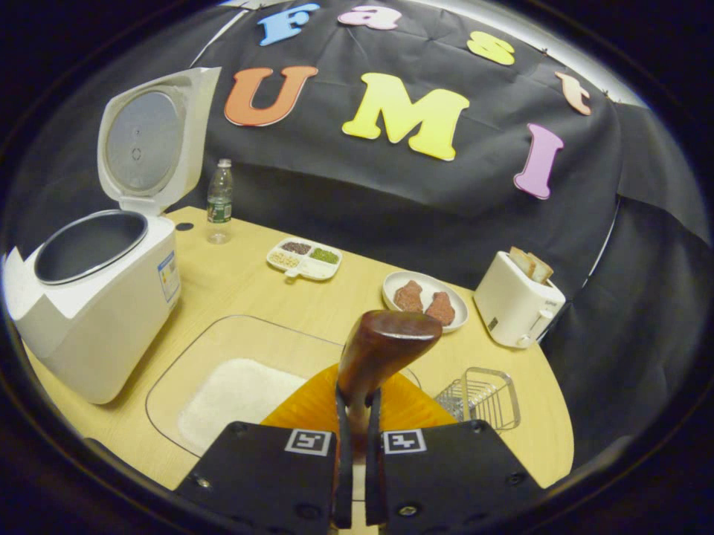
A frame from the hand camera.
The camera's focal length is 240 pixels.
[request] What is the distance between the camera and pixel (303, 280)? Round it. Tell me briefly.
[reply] Approximately 19 inches.
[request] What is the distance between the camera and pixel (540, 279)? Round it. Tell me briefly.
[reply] Approximately 17 inches.
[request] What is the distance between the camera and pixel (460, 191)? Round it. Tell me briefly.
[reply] Approximately 26 inches.
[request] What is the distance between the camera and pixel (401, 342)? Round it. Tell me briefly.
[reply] Approximately 3 inches.
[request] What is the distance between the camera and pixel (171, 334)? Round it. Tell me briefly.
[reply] Approximately 10 inches.
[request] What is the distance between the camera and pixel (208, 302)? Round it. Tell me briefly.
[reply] Approximately 13 inches.
